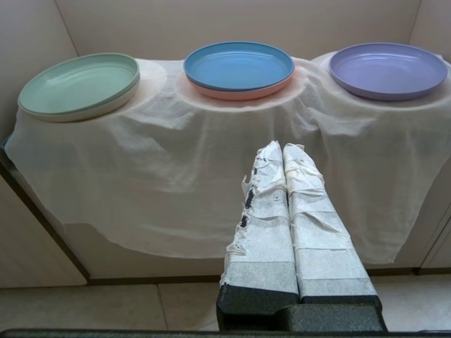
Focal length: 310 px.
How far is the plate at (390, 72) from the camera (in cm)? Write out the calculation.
Physical size ≈ 19.0 cm
Opposite edges: (330, 72), (447, 72)
Apparent size = 447 − 330 = 117 px
Depth = focal length × physical size / apparent size = 310 × 19.0 / 117 = 50.3 cm
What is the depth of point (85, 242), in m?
0.638
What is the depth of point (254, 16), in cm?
68.2
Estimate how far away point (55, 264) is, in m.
0.667
